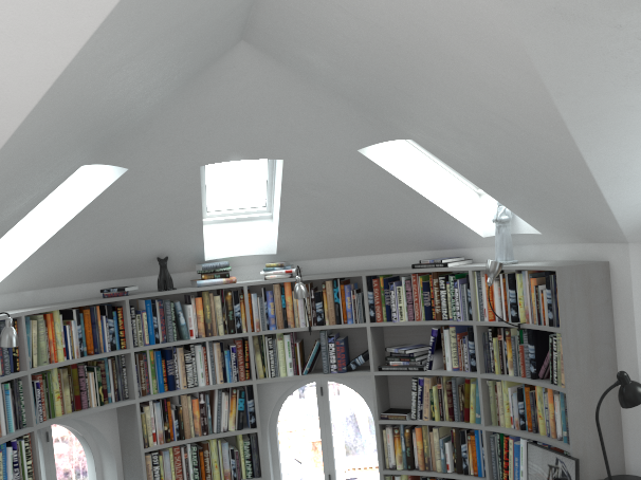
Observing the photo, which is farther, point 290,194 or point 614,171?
point 290,194

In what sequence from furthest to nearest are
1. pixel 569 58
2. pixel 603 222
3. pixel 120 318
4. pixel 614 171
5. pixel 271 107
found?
pixel 120 318
pixel 271 107
pixel 603 222
pixel 614 171
pixel 569 58

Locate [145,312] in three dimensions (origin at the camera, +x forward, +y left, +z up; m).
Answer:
(7.04, 1.32, -0.55)

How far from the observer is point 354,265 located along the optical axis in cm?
757

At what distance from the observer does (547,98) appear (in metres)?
3.86

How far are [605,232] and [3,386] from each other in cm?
393

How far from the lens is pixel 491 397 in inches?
263

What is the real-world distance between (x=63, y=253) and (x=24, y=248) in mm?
326

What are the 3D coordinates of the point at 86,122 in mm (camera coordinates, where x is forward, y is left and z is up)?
(4323, 1078, 542)

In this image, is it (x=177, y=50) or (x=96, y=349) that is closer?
(x=177, y=50)

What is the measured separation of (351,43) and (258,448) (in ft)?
12.9

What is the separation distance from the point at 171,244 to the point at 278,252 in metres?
0.89

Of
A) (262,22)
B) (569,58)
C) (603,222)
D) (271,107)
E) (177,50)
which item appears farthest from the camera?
(271,107)

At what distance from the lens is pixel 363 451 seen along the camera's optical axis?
32.1 m

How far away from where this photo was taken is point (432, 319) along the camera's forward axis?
6.99 meters

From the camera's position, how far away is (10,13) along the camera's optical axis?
112 inches

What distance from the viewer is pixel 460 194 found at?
673 centimetres

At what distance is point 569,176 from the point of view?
4.82 m

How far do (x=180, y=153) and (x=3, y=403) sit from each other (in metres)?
1.98

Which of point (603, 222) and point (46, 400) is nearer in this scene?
point (603, 222)

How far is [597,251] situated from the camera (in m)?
6.01

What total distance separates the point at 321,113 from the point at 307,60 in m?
0.77

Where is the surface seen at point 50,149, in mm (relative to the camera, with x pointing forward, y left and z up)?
(4310, 1240, 414)
